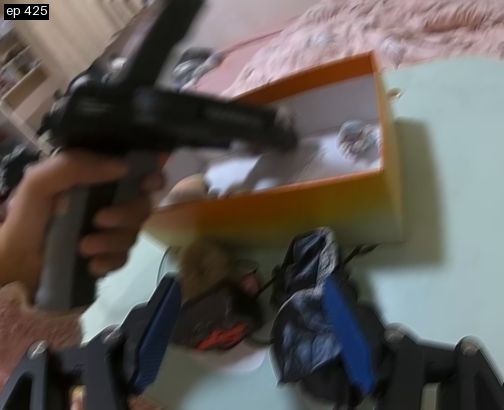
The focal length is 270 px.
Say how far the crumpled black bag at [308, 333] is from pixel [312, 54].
around 0.632 metres
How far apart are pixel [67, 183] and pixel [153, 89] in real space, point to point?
around 0.069 metres
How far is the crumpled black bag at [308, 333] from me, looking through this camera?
around 0.114 metres
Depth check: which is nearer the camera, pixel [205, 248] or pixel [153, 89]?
pixel [153, 89]
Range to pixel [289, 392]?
around 0.133 metres
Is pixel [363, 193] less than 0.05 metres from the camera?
no
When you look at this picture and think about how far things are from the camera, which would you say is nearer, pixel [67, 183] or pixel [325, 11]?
pixel [67, 183]
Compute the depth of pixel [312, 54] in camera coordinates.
around 0.574 metres
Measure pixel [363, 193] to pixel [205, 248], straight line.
around 0.130 metres
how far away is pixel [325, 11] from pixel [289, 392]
around 1.226 metres
